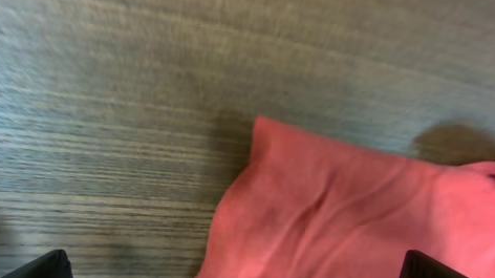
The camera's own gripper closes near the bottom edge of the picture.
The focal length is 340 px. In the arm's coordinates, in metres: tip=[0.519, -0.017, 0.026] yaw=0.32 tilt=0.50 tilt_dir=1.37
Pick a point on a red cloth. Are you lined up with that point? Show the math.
Red cloth: pixel (332, 204)
Going straight down, the gripper lands at: (210, 232)
Gap right in the picture ~ 0.052 m
Gap up in the picture ~ 0.009 m
Picture right, in the arm's axes = (cos(yaw), sin(yaw)) = (cos(0.32), sin(0.32)) = (0.949, 0.315)
Picture up, in the arm's axes = (-sin(yaw), cos(yaw)) = (-0.315, 0.949)
Move = gap right * picture right + gap up * picture up = 0.052 * (0.949, 0.315) + 0.009 * (-0.315, 0.949) = (0.047, 0.025) m
New position = tip + move = (0.519, -0.017) + (0.047, 0.025) = (0.566, 0.008) m
Distance to move = sqrt(0.047**2 + 0.025**2) = 0.053 m
Lined up (within 0.02 m)? 0.053 >= 0.02, so no
